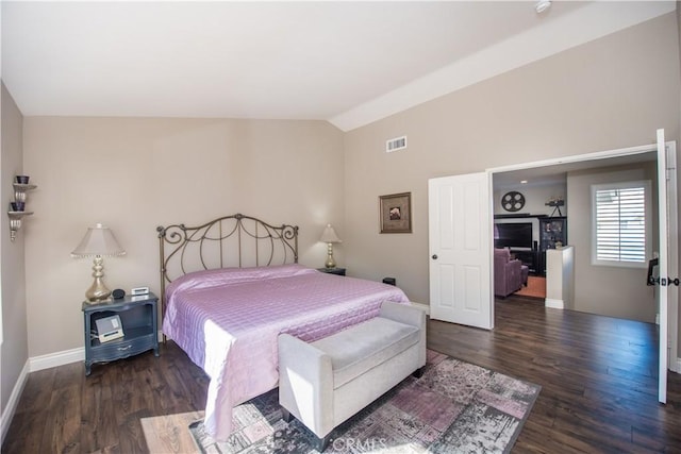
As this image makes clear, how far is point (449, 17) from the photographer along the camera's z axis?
8.45 ft

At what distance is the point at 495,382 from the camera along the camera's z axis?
2500 millimetres

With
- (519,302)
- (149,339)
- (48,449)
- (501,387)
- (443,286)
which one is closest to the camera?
(48,449)

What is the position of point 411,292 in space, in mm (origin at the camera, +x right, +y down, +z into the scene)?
(1124, 1048, 4621)

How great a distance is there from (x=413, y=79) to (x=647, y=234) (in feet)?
14.9

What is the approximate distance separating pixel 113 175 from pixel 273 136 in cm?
217

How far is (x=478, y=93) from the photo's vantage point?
383cm

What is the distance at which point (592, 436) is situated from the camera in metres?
1.86

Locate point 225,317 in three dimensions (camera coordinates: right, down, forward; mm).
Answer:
(-885, 693, 2230)

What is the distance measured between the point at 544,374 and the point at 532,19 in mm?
3314

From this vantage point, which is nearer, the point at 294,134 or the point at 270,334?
the point at 270,334

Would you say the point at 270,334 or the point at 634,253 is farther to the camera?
the point at 634,253

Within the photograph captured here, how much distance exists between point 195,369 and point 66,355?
4.73ft

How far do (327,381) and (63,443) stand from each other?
1.77 meters

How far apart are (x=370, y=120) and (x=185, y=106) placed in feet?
9.47

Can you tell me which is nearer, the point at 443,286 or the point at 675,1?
the point at 675,1

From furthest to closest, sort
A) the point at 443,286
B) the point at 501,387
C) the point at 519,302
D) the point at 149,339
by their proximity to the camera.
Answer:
1. the point at 519,302
2. the point at 443,286
3. the point at 149,339
4. the point at 501,387

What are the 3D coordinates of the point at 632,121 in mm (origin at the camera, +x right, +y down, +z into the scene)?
(2817, -1016, 2807)

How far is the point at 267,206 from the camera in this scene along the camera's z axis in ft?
14.8

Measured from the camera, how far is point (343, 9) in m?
2.30

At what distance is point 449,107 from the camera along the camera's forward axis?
4.11 metres

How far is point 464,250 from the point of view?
12.8ft

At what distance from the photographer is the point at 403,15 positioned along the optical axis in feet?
8.11
